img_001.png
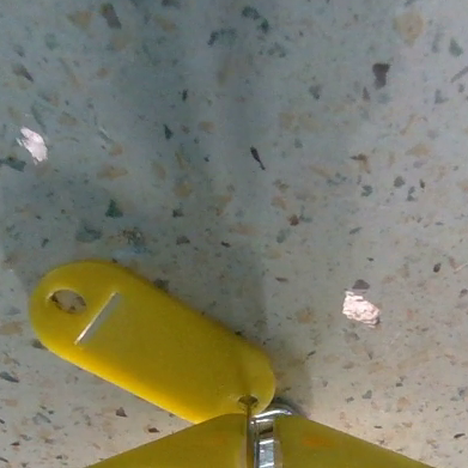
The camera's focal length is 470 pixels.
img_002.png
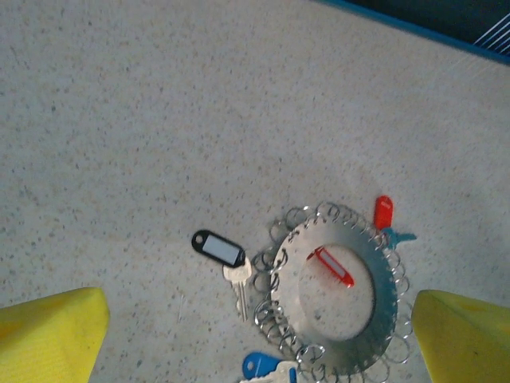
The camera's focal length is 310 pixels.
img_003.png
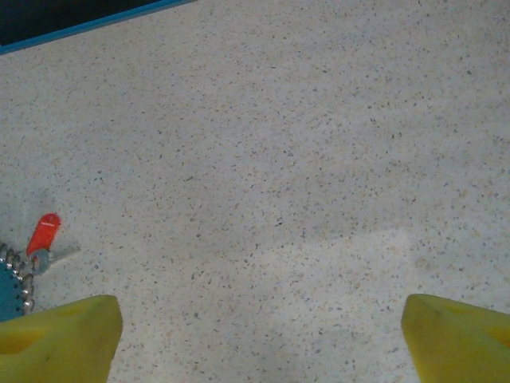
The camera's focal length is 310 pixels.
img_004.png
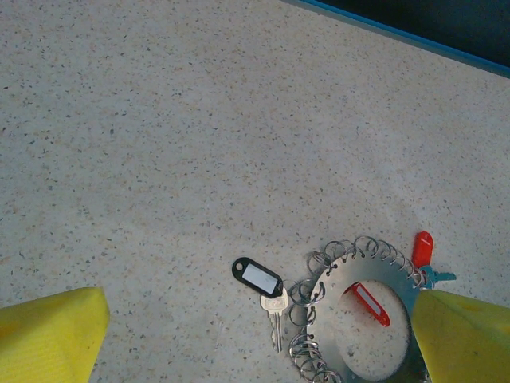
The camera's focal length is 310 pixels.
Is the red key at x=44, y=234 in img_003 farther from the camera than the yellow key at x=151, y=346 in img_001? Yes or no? yes
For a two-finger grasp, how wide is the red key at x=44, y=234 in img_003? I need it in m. 0.020 metres
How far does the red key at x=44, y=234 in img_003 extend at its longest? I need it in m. 0.039 metres
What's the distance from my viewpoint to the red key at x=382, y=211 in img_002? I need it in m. 0.341 metres
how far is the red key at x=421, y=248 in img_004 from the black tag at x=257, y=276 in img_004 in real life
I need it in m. 0.189 metres
